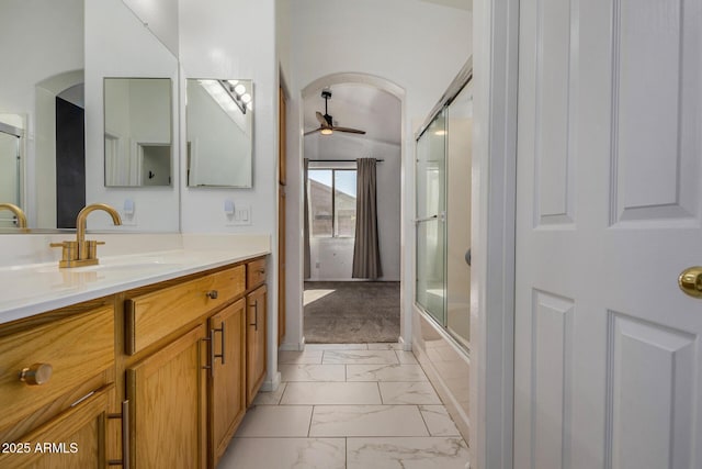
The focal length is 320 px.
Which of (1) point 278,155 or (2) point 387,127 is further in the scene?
(2) point 387,127

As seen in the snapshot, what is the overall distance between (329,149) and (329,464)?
5827 millimetres

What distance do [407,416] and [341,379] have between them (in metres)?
0.55

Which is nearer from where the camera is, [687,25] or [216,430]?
[687,25]

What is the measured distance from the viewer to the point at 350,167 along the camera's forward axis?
6.45 m

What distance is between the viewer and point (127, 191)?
162cm

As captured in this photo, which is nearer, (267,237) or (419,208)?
(267,237)

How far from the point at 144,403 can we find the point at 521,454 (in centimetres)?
106

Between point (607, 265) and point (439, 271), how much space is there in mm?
1486

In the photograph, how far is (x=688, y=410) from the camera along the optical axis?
54 cm

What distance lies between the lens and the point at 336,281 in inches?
250

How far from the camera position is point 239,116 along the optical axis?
1.96 m

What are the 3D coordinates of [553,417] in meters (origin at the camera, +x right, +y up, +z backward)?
(0.53, -0.48, -0.85)

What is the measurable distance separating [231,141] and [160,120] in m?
0.39

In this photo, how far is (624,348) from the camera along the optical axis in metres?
0.65

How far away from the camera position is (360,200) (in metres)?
6.29

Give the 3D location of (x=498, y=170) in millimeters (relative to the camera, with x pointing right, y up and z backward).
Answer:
(475, 205, -1043)

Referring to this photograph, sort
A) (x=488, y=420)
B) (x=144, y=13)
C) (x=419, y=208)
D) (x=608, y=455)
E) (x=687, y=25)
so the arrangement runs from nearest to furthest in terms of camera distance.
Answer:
1. (x=687, y=25)
2. (x=608, y=455)
3. (x=488, y=420)
4. (x=144, y=13)
5. (x=419, y=208)

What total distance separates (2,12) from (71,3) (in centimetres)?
37

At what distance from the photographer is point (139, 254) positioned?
1.61 metres

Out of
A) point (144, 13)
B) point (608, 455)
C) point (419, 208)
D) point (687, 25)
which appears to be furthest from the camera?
point (419, 208)

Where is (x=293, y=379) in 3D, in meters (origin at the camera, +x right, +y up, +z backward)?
(-0.37, -0.93, -2.09)

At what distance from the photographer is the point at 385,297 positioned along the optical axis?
15.7 ft
